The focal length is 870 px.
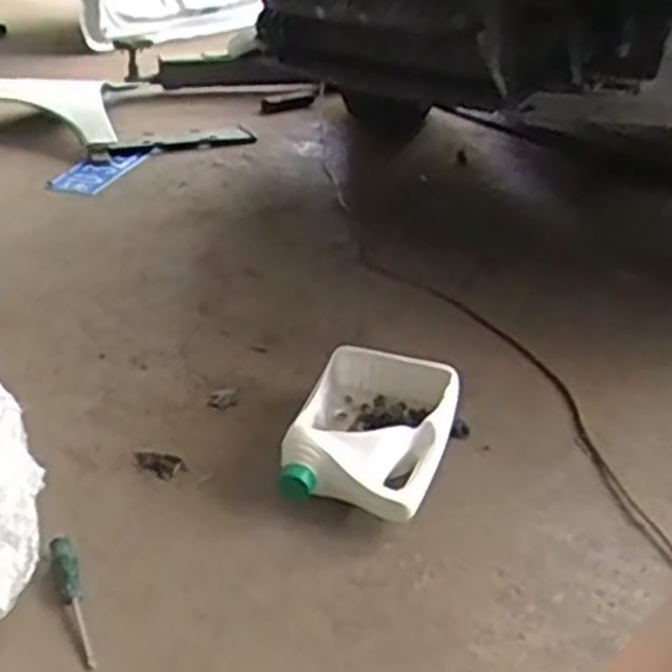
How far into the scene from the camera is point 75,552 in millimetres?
1062

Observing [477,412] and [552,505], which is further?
[477,412]

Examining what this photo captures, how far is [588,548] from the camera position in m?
1.138

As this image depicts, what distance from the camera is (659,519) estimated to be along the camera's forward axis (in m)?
1.215

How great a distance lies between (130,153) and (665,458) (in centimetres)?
164.8

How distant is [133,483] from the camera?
118.9 cm

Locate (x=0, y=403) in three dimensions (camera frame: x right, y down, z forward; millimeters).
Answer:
(-492, 100, 1258)

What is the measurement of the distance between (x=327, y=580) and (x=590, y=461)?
0.452 metres

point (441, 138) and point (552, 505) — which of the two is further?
point (441, 138)

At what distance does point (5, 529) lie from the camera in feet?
3.366

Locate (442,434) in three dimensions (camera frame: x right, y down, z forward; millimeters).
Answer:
(147, 135, 1191)

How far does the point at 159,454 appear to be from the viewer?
4.053 ft

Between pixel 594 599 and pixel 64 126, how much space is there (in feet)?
6.395

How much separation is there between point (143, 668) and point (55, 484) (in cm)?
31.0

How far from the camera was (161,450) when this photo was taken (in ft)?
4.088

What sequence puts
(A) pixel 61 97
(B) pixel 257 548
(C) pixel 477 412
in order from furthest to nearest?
(A) pixel 61 97 > (C) pixel 477 412 > (B) pixel 257 548

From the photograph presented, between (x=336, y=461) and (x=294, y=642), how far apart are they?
0.785 ft

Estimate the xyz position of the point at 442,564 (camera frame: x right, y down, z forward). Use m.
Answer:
(0.136, 0.290, 1.099)

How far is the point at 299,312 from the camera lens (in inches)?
61.55

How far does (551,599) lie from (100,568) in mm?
556

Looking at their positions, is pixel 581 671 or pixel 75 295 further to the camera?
pixel 75 295

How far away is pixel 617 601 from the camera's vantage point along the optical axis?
3.512 feet

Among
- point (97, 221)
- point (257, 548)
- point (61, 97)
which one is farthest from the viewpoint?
point (61, 97)
